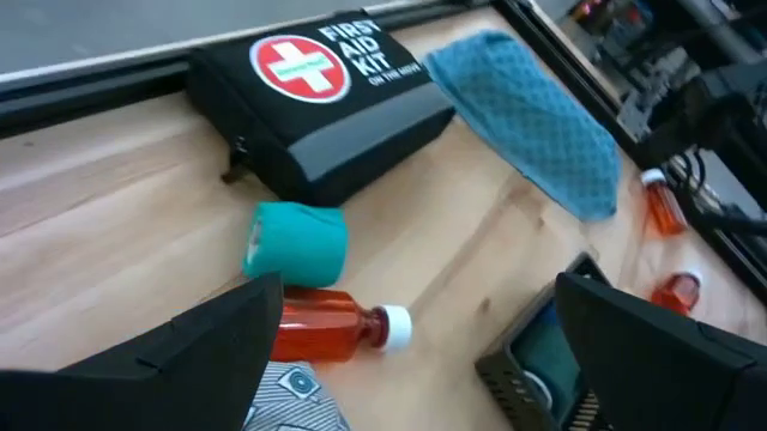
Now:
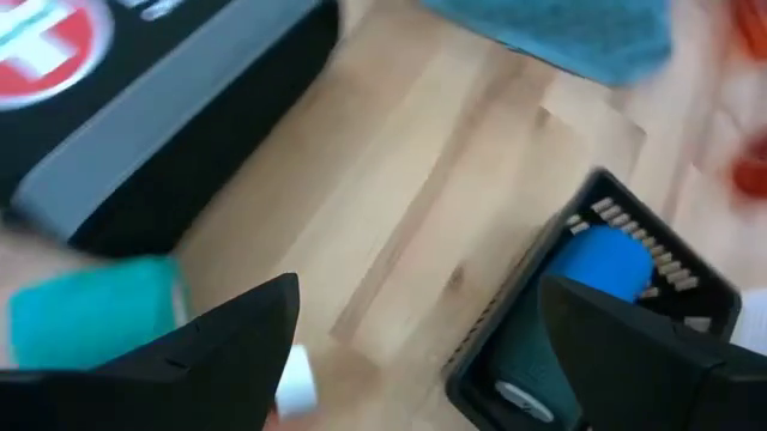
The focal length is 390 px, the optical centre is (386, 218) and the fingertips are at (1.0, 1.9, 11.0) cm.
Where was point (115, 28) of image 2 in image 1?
[351, 82]
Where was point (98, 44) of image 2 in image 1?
[345, 87]
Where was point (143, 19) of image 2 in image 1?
[366, 83]
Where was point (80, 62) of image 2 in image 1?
[335, 92]
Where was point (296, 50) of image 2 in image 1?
[428, 129]
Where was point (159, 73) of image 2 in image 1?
[372, 113]
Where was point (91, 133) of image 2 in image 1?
[335, 129]
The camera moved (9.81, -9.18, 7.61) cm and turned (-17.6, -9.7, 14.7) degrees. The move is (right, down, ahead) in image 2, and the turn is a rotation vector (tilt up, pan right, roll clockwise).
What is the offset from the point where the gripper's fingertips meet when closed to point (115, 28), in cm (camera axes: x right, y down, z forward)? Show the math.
In image 1: (351, 82)
Lens distortion: small
Without the rotation = (351, 82) rotated by (17.6, 9.7, -14.7) degrees = (361, -63)
Disparity in x = 361 - 115 = 246 px
Pixels from centre = 361 - 386 = -25 px
Depth = (focal length · move right - pixels from centre · move ahead) / disparity = (390 · 9.81 - (-25) · 7.61) / 246 = (3825.9 - (-190.25)) / 246 = 4016.15 / 246 = 16.3 cm
Right of the camera ≈ -11.5 cm
Down from the camera ≈ -8.1 cm
Offset = (right, down, depth) - fingertips = (-11.5, -8.1, 16.3) - (1.0, 1.9, 11.0) = (-12.5, -10.0, 5.3) cm
Would the fingertips close on that exact spot? no
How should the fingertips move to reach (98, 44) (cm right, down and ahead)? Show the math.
In image 1: (345, 87)
Lens distortion: small
Without the rotation = (345, 87) rotated by (17.6, 9.7, -14.7) degrees = (356, -54)
Disparity in x = 356 - 98 = 258 px
Pixels from centre = 356 - 386 = -30 px
Depth = (focal length · move right - pixels from centre · move ahead) / disparity = (390 · 9.81 - (-30) · 7.61) / 258 = (3825.9 - (-228.3)) / 258 = 4054.2 / 258 = 15.7 cm
Right of the camera ≈ -11.8 cm
Down from the camera ≈ -7.1 cm
Offset = (right, down, depth) - fingertips = (-11.8, -7.1, 15.7) - (1.0, 1.9, 11.0) = (-12.8, -9.0, 4.7) cm
Would the fingertips close on that exact spot? no
